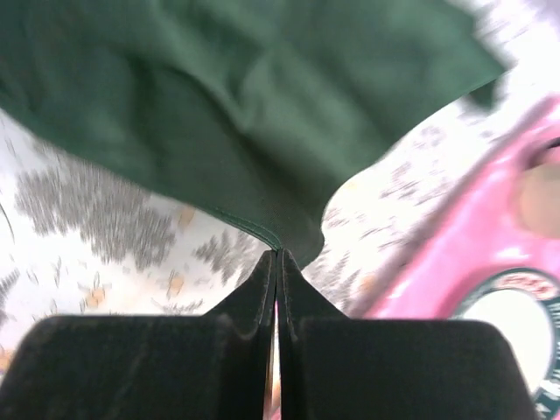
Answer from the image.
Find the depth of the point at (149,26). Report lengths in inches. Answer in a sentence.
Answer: The point at (149,26) sits 10.1 in from the camera.
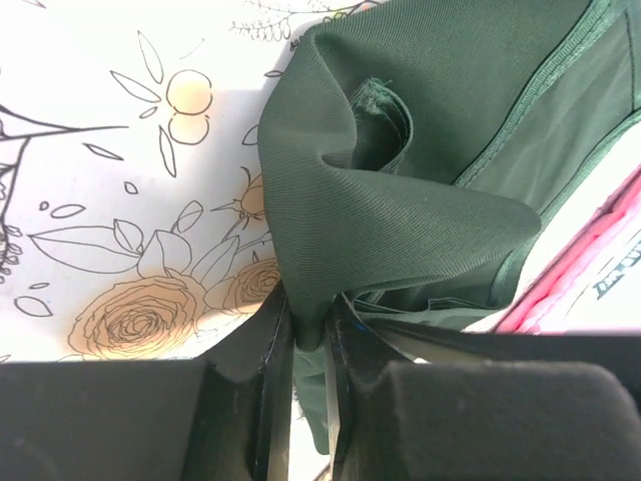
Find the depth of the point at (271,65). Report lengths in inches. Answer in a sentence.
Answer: The point at (271,65) sits 3.7 in from the camera.
